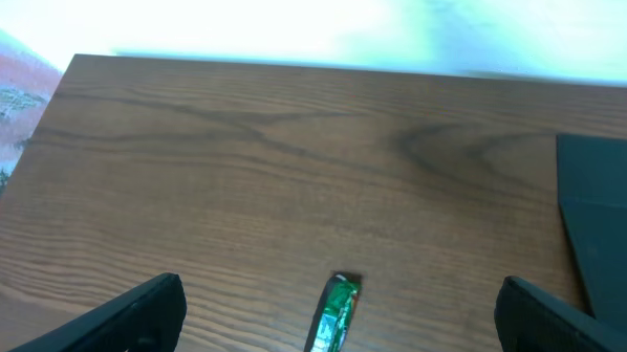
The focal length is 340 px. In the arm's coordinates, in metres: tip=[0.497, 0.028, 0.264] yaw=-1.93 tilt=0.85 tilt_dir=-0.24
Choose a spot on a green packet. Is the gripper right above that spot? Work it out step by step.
Green packet: at (336, 309)
Going straight down, the gripper lands at: (368, 306)
Gap right in the picture ≈ -0.030 m
Gap up in the picture ≈ -0.004 m
Picture right, in the arm's axes = (cos(yaw), sin(yaw)) = (cos(-1.93), sin(-1.93)) = (-0.352, -0.936)
Picture up, in the arm's axes = (-sin(yaw), cos(yaw)) = (0.936, -0.352)
Move = gap right × picture right + gap up × picture up = -0.030 × (-0.352, -0.936) + (-0.004) × (0.936, -0.352) = (0.007, 0.029) m
Goal = tip + move = (0.497, 0.028) + (0.007, 0.029) = (0.504, 0.057) m
Distance to move = √(0.007² + 0.029²) = 0.030 m
Lined up (within 0.02 m)? 0.030 ≥ 0.02, so no
